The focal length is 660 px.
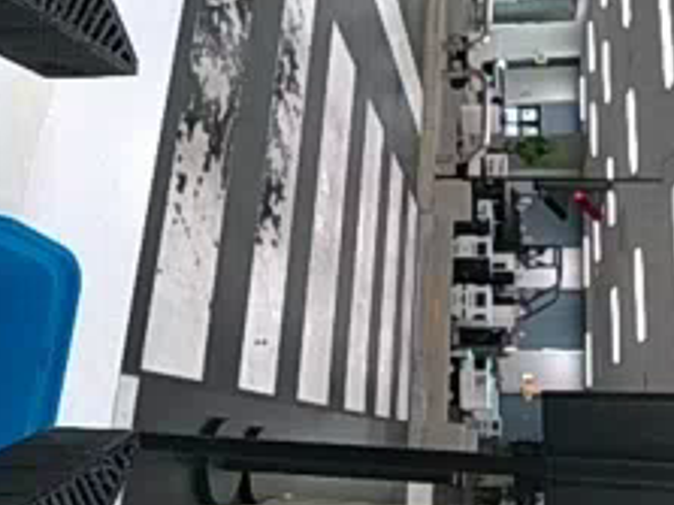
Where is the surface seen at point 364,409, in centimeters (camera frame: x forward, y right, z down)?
(478.2, 20.4, 114.5)

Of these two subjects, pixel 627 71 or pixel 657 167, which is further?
pixel 627 71

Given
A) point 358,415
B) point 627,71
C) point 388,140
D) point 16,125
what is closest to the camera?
point 16,125

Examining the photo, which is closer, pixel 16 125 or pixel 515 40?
pixel 16 125

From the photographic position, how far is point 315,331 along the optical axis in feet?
12.02

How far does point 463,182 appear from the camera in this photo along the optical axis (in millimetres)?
7417

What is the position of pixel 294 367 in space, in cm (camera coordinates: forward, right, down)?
(334.8, -20.9, 58.2)

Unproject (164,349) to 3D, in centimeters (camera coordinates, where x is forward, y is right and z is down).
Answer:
(215.7, -55.3, 31.3)

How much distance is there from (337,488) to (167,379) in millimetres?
2253

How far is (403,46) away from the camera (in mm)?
6225

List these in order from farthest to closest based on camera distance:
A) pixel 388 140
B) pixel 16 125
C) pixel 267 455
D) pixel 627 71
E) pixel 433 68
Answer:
pixel 627 71 > pixel 433 68 > pixel 388 140 > pixel 267 455 > pixel 16 125

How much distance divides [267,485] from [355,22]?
303.1 cm

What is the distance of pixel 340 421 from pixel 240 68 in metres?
2.36

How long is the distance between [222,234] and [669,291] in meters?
5.91

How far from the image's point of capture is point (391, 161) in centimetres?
555.9

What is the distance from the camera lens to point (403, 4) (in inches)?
244.92

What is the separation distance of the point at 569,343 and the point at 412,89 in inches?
245.36

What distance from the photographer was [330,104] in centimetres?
391.4

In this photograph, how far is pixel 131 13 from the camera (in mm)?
641

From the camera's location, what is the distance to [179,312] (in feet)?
7.39

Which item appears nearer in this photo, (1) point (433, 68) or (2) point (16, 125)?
(2) point (16, 125)

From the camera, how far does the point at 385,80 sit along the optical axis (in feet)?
17.63

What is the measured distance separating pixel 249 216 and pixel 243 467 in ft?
3.31
